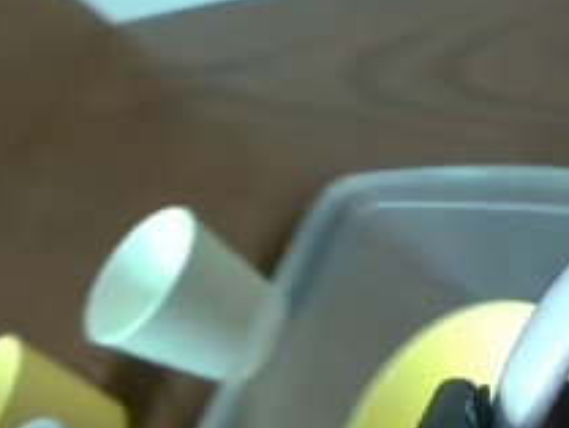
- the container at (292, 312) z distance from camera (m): 0.355
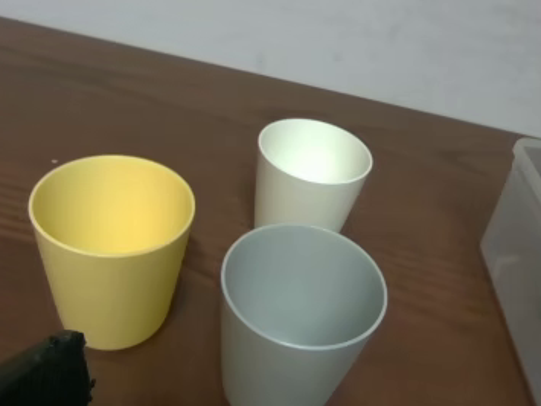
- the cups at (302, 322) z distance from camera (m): 0.286
